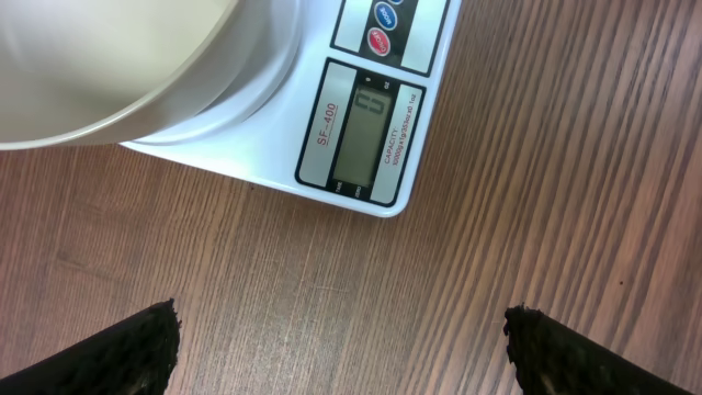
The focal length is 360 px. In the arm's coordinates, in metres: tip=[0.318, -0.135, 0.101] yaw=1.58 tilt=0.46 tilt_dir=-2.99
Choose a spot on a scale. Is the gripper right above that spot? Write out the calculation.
Scale: at (313, 130)
Where the gripper would land: (363, 257)
Gap right in the image ~ -0.026 m
Gap up in the image ~ 0.069 m
Image right, in the arm's axes = (cos(yaw), sin(yaw)) = (cos(1.58), sin(1.58)) = (-0.009, 1.000)
Image up, in the arm's axes = (-sin(yaw), cos(yaw)) = (-1.000, -0.009)
Move = gap right * image right + gap up * image up = -0.026 * (-0.009, 1.000) + 0.069 * (-1.000, -0.009) = (-0.069, -0.027) m
New position = tip + move = (0.318, -0.135) + (-0.069, -0.027) = (0.249, -0.162) m
Distance to move = sqrt((-0.069)**2 + (-0.027)**2) = 0.074 m
Lined up (within 0.02 m)? 0.074 >= 0.02, so no
